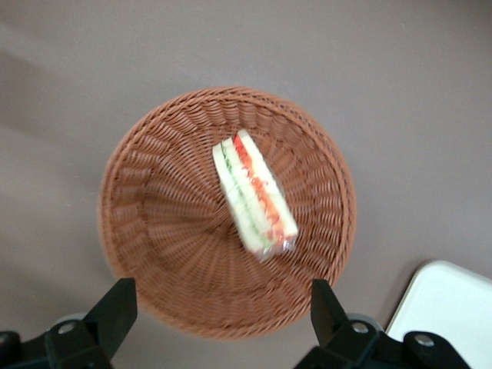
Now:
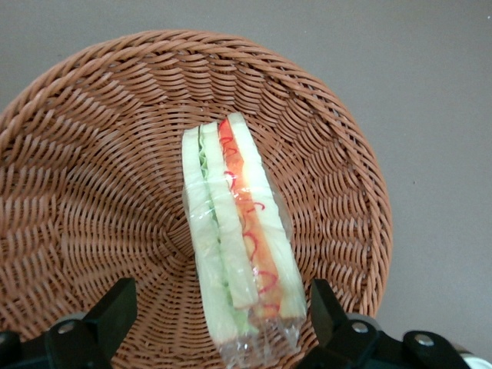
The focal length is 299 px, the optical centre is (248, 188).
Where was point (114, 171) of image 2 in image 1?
[173, 180]
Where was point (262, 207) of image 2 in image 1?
[266, 183]
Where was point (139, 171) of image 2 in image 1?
[188, 177]
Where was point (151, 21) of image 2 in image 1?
[177, 81]
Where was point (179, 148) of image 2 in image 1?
[211, 158]
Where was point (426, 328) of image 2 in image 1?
[401, 250]
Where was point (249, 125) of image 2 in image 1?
[252, 135]
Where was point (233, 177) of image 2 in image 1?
[247, 169]
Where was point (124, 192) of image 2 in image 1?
[181, 192]
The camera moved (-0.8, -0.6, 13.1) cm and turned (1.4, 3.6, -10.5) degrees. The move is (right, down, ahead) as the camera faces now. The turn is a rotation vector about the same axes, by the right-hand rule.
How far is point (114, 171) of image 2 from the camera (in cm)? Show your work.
Match in image 1: (173, 180)
Lens distortion: small
Corrected for the turn = (173, 180) rotated by (-1.4, -3.6, 10.5) degrees = (155, 172)
Parallax in x = 155 - 114 = 41 px
Pixels from centre = 155 - 248 = -93 px
Depth = (focal length * move right - pixels from centre * move ahead) / parallax = (299 * (-0.8) - (-93) * 13.1) / 41 = (-239.2 - (-1218.3)) / 41 = 979.1 / 41 = 23.9 cm
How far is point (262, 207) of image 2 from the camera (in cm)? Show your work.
Match in image 1: (266, 183)
Lens distortion: small
Corrected for the turn = (266, 183) rotated by (-1.4, -3.6, 10.5) degrees = (247, 192)
Parallax in x = 247 - 262 = -15 px
Pixels from centre = 247 - 248 = -1 px
Depth = (focal length * move right - pixels from centre * move ahead) / parallax = (299 * (-0.8) - (-1) * 13.1) / (-15) = (-239.2 - (-13.1)) / (-15) = -226.1 / (-15) = 15.1 cm
